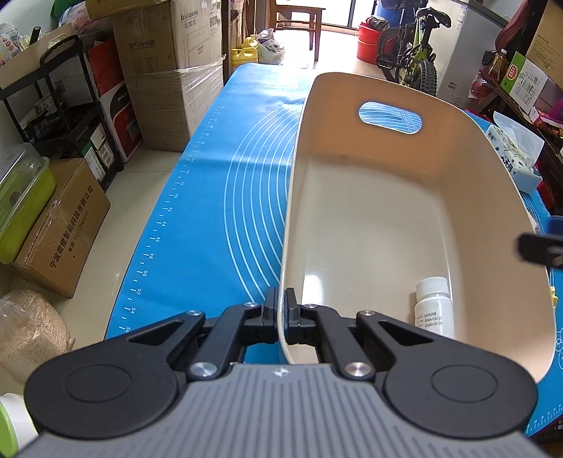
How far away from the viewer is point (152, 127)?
2.962 feet

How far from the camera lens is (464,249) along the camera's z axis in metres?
0.240

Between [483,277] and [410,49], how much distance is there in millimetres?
1023

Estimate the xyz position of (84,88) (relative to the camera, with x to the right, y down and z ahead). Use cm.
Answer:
(-68.0, -48.8, 60.8)

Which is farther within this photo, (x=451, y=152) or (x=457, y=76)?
(x=457, y=76)

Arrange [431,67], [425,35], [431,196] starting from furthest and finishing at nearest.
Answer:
[425,35] → [431,67] → [431,196]

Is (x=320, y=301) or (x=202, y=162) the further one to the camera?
(x=202, y=162)

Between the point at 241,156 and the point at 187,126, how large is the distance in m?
0.699

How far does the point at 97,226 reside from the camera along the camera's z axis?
74.8 centimetres

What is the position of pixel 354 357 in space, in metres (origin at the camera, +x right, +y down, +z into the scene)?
(0.020, 0.035, 0.064)

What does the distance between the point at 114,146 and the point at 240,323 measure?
1067 mm

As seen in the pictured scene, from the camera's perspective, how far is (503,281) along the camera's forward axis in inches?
6.83

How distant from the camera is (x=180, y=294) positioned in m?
0.221

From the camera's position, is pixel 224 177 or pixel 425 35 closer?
pixel 224 177

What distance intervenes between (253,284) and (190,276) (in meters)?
0.060

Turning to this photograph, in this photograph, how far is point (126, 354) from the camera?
56mm

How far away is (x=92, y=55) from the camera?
1.785 feet

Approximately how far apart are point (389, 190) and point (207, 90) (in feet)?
2.985

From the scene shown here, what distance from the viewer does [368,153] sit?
316mm

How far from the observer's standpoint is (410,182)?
0.317 m

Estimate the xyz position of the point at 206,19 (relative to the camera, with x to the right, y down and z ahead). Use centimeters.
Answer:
(-28.1, -77.5, 70.4)

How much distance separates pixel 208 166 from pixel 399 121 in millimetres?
339

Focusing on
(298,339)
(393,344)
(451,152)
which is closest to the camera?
(393,344)
